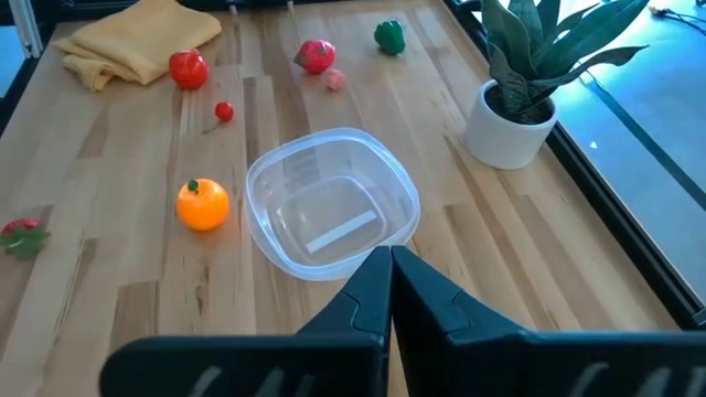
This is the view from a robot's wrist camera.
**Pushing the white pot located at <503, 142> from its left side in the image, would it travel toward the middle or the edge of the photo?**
The edge.

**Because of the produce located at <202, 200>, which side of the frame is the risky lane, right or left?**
Left.

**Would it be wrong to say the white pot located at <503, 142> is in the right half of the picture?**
No.

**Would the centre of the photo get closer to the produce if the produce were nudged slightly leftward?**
No.

